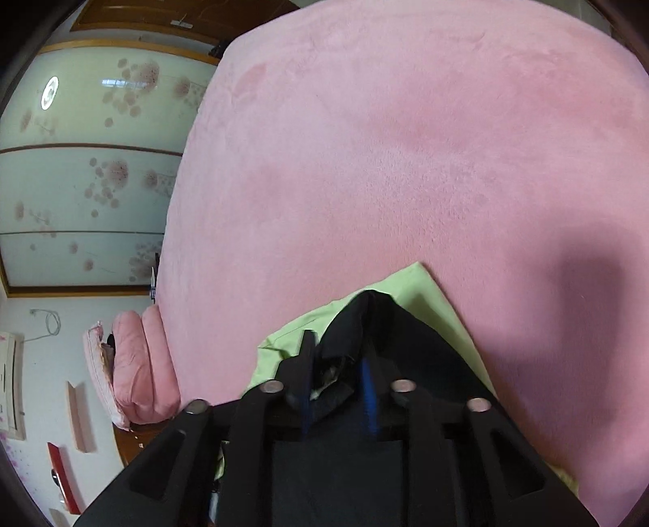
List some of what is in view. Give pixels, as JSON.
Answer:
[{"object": "garment", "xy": [406, 337]}]

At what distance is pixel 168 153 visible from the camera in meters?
1.392

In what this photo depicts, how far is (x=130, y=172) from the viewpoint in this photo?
1.281m

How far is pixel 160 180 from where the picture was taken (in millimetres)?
1496

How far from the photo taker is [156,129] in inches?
47.37

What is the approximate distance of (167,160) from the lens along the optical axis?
1427mm

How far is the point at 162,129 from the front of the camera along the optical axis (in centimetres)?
123.4

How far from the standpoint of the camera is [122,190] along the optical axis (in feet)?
4.330
